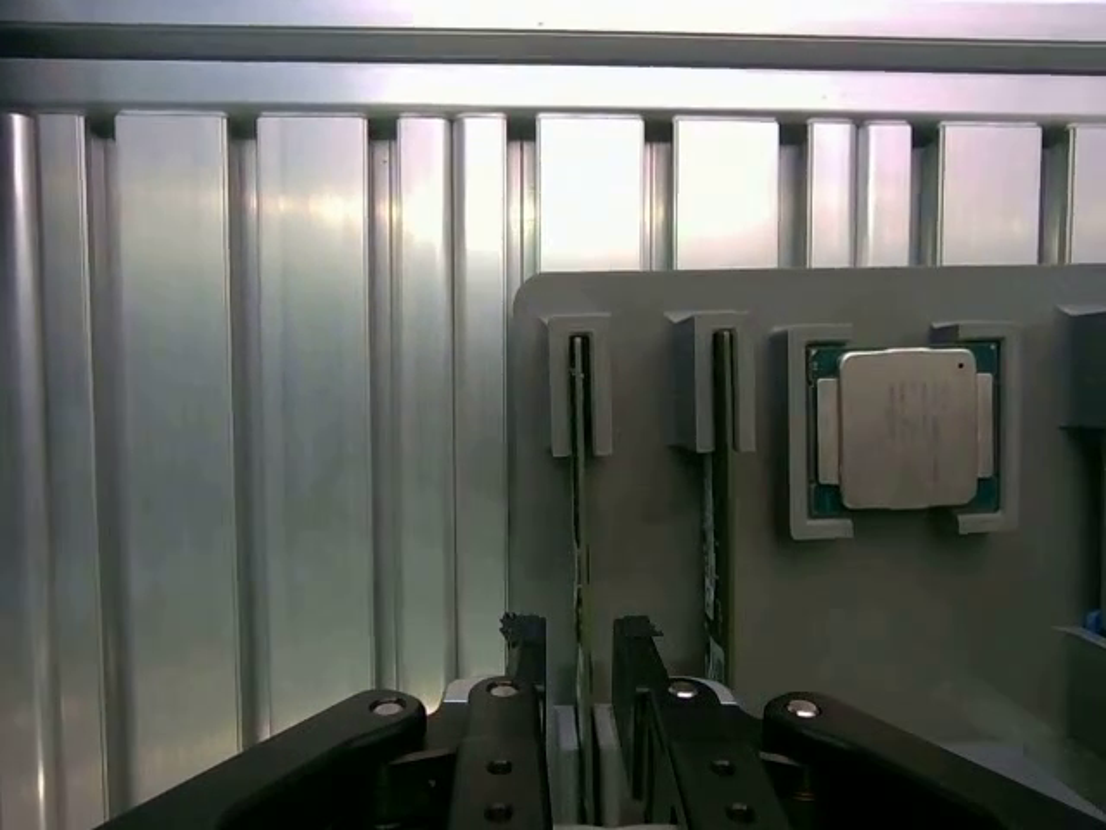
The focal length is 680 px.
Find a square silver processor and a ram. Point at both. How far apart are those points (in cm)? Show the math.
Square silver processor: at (909, 427), depth ≈ 18.1 cm
Ram: at (578, 500), depth ≈ 17.9 cm
Gap in the image plane ≈ 9.1 cm
Depth gap = 18.1 − 17.9 = 0.2 cm
Total distance = √(gap in the image plane² + depth gap²) = √(9.1² + 0.2²) = 9.1 cm
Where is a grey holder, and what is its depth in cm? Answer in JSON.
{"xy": [897, 640], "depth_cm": 19.8}
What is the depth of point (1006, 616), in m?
0.199
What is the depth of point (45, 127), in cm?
19.1
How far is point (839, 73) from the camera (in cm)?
19.9
